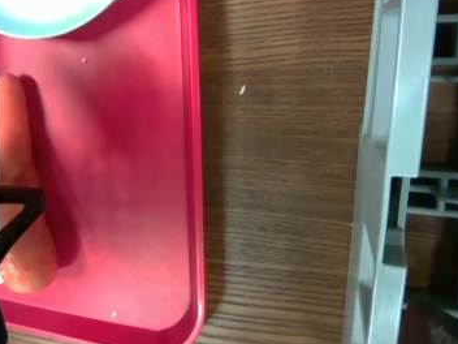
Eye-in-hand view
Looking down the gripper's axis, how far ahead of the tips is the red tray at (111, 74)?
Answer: About 0.193 meters along the axis.
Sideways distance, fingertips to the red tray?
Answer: Looks like 0.056 meters left.
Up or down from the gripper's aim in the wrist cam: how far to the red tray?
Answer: That's 0.011 meters up, gripper frame.
